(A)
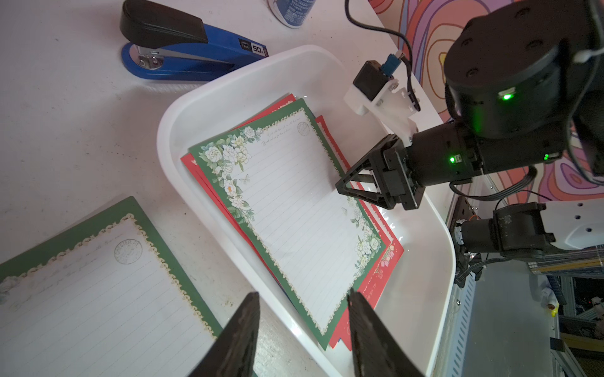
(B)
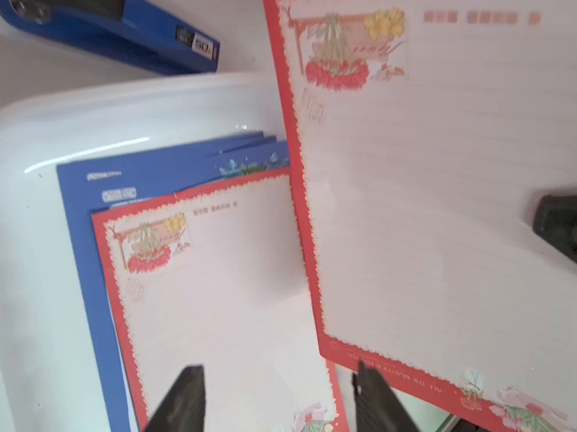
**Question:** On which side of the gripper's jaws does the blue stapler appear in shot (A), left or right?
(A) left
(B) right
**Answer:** A

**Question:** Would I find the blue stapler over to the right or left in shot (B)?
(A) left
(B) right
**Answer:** A

